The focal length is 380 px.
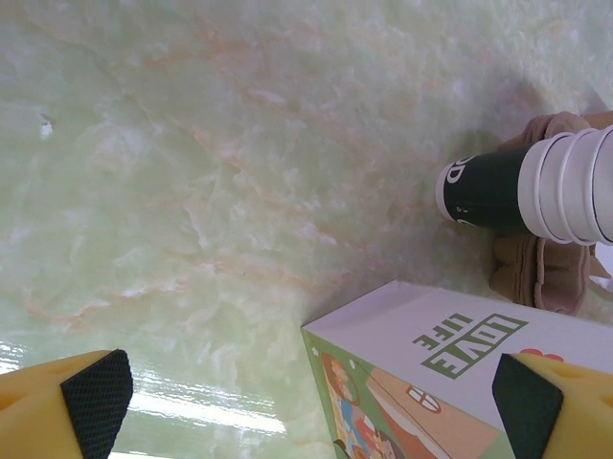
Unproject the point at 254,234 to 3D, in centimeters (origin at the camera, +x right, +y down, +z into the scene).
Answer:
(-4.0, 0.4, 28.6)

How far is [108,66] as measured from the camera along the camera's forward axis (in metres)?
0.233

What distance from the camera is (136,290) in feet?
0.813

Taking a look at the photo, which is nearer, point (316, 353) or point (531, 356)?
point (531, 356)

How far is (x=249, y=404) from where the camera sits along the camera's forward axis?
11.49 inches

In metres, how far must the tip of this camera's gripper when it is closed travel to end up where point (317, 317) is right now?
0.228

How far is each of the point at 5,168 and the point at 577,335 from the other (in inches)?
13.26

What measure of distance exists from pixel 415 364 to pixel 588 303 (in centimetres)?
48.2

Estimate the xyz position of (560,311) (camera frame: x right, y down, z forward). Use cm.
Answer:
(26.7, 8.6, 39.2)

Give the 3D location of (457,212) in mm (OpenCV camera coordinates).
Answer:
(146, -16, 363)

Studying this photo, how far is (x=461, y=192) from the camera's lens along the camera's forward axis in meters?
0.348

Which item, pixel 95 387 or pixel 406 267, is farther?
pixel 406 267

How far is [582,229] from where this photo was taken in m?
0.266

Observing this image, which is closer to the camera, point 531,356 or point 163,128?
point 531,356

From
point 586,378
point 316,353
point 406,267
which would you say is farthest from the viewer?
point 406,267

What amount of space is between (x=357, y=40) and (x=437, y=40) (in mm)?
101

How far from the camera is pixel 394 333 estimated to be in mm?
260

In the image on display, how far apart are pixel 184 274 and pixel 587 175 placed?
0.282m

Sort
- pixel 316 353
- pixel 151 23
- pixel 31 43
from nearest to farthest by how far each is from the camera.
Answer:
pixel 31 43, pixel 151 23, pixel 316 353

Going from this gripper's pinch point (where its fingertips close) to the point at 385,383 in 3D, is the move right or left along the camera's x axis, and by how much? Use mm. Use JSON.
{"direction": "right", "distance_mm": 46}

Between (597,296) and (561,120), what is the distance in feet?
1.104

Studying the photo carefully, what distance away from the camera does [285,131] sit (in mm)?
295

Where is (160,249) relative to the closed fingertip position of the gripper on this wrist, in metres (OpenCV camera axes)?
(-0.100, -0.016, 0.159)

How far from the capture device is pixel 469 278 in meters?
0.414

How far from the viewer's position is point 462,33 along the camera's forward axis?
0.389 meters

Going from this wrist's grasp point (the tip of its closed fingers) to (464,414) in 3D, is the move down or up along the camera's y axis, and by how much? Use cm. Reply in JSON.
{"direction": "down", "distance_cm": 5.8}

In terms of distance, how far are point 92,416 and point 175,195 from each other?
0.190 m
